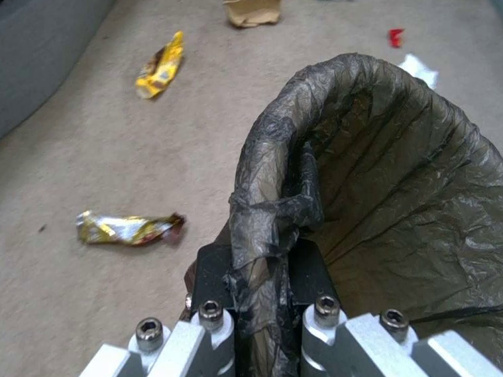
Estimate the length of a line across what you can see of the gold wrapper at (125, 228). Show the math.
Actual size ≈ 18.0 cm
Edges: (76, 227), (180, 230)
Size in the image = √((180 - 76)² + (230 - 227)²) = 104 px
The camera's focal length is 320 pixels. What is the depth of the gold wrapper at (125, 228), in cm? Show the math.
Depth = focal length × actual size / size in the image = 320 × 18.0 / 104 = 55.4 cm
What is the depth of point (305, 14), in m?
1.099
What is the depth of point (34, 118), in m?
0.731
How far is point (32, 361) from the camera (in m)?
0.463
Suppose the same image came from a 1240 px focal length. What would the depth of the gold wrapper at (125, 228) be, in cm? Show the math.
Depth = focal length × actual size / size in the image = 1240 × 18.0 / 104 = 214.6 cm
